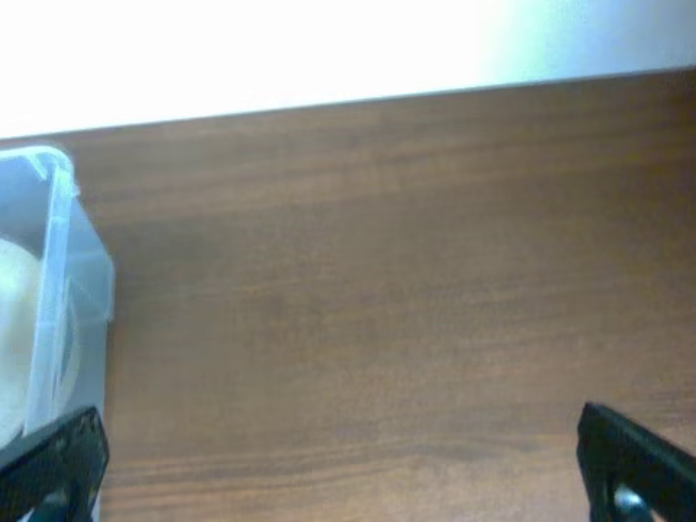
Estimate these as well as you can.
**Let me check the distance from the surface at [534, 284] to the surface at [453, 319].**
approximately 9.0 cm

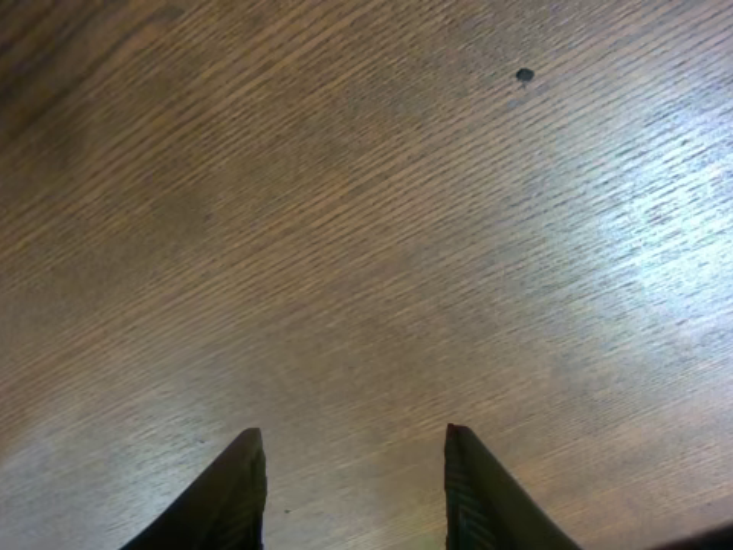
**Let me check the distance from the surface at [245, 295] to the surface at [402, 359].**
approximately 6.6 cm

